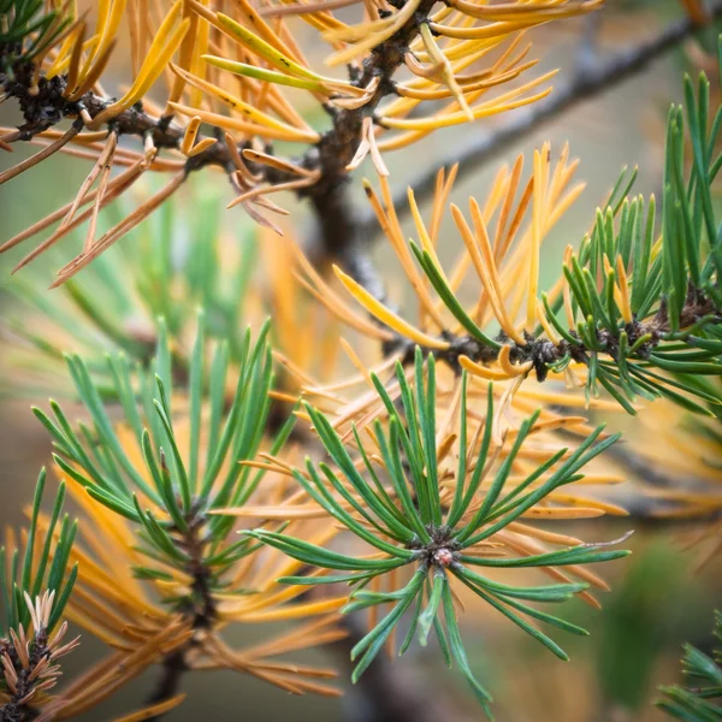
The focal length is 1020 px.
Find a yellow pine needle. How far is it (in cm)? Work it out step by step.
Pixel: (538, 232)
Edges: (531, 329), (545, 143)
Size in pixels = √((545 − 531)² + (329 − 143)²) = 187 px
Actual size ≈ 3.8 cm
Distance = focal length × actual size / size in pixels = 1020 × 3.8 / 187 = 20.7 cm
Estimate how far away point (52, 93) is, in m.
0.202
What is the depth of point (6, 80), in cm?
19.5
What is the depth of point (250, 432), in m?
0.227
